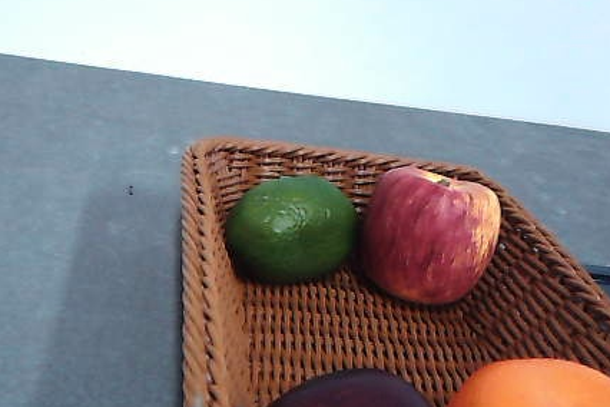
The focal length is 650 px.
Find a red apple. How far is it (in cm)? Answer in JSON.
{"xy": [430, 227], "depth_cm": 33.1}
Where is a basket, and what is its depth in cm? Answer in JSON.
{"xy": [255, 337], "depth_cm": 32.2}
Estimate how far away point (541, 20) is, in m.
0.696
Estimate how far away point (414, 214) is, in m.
0.335
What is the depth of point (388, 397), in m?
0.210
